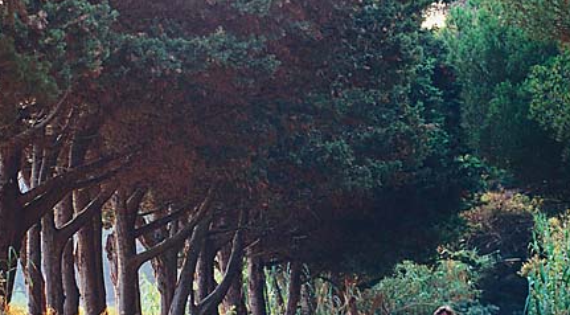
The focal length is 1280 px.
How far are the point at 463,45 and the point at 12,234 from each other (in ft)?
34.6

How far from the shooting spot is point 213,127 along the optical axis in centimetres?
1690

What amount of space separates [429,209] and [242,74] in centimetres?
1311

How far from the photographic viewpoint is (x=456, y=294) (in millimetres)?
45663

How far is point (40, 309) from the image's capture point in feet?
66.1

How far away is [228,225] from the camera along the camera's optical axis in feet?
87.0

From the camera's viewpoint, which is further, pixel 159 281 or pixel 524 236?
pixel 524 236

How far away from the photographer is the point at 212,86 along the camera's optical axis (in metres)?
16.0

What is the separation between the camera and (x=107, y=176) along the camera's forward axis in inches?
707

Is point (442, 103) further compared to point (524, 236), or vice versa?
point (524, 236)

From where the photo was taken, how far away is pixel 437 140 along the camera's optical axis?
2761 centimetres

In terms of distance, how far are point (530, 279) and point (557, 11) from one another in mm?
11036

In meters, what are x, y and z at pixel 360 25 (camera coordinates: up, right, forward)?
(1.87, 1.07, 18.19)

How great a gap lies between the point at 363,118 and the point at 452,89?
9007 millimetres

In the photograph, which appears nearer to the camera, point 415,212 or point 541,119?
point 541,119

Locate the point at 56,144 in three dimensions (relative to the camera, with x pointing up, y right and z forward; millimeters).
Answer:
(175, -3193, 17805)

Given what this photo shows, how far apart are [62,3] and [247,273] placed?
2397cm

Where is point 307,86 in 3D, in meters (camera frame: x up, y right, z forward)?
(1.00, 0.32, 18.06)

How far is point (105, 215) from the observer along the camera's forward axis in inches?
1114

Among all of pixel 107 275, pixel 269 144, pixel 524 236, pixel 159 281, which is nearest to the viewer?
pixel 269 144

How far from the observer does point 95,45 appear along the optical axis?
13106mm

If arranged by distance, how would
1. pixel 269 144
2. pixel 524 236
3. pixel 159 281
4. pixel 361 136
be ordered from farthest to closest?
1. pixel 524 236
2. pixel 159 281
3. pixel 361 136
4. pixel 269 144

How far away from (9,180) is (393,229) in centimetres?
1330
